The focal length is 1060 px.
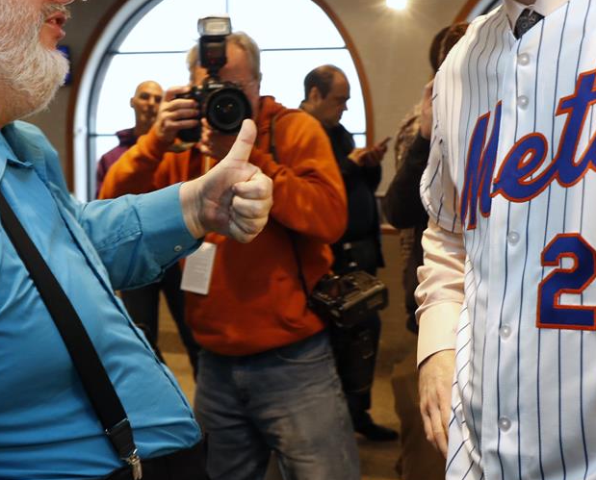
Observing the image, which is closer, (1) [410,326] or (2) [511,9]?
(2) [511,9]

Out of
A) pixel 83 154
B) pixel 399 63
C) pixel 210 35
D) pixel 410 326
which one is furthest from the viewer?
pixel 83 154

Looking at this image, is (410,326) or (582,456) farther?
(410,326)

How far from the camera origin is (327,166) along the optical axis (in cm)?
309

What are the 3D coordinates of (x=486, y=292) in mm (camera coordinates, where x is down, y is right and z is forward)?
(65, 234, 1304)

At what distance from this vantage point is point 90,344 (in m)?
1.36

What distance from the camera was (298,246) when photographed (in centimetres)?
310

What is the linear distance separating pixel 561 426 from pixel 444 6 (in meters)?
9.32

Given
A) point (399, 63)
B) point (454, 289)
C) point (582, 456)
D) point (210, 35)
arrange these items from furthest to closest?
point (399, 63)
point (210, 35)
point (454, 289)
point (582, 456)

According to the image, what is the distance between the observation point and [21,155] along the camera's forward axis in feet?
5.41

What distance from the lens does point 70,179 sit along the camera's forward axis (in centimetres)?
1255

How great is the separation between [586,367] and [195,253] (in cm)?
206

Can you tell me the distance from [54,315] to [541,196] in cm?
62

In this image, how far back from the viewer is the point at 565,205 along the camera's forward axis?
1185 mm

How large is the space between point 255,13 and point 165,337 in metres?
4.09

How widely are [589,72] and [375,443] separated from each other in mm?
4549

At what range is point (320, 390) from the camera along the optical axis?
302 centimetres

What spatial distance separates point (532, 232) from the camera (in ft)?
3.99

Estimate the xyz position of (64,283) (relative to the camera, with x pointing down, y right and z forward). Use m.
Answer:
(0.06, -0.30, 1.39)

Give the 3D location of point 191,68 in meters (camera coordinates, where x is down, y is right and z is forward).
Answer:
(-0.52, -0.32, 3.22)

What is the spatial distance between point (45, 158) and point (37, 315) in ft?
1.52

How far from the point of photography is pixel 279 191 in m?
2.94

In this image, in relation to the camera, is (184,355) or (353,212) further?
(184,355)
